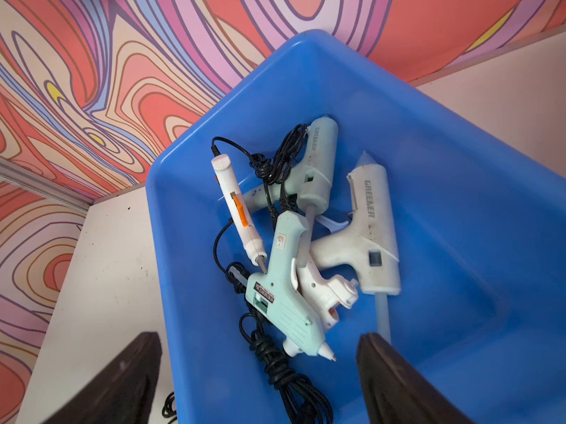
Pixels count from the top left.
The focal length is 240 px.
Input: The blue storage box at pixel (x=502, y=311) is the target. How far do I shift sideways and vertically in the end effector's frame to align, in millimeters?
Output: 220 right, then 87 down
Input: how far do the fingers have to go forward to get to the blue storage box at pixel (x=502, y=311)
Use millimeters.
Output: 97
